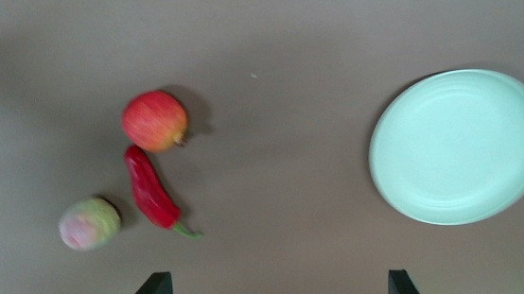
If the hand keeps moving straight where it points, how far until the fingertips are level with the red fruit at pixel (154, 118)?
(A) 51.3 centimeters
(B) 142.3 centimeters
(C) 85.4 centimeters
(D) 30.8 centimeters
D
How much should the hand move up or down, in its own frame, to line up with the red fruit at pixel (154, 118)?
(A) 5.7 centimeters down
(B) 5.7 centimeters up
B
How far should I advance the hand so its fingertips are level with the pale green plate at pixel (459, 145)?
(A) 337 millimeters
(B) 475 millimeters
A
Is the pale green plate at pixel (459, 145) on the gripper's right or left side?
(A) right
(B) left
A
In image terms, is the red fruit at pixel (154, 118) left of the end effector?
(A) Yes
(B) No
A
